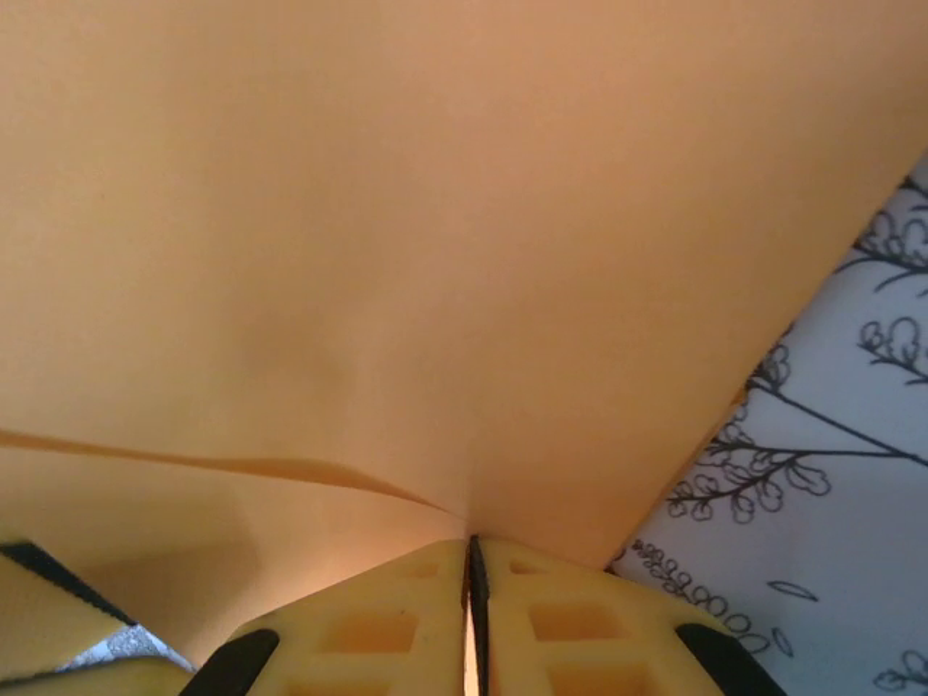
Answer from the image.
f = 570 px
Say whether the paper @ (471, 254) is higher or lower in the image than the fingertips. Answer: higher
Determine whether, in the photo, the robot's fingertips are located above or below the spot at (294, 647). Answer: above
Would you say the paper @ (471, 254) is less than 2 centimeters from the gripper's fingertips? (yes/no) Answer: no
